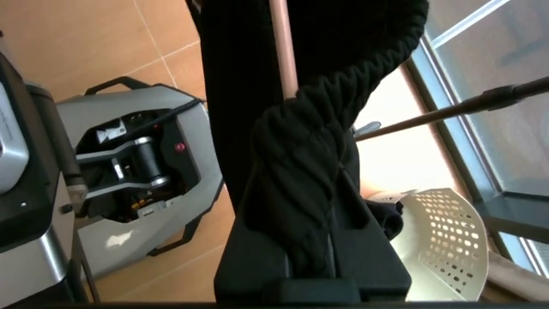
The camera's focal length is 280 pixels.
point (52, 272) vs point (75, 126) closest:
Point (52, 272)
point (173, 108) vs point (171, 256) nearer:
Point (173, 108)
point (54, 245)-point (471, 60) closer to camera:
Point (54, 245)
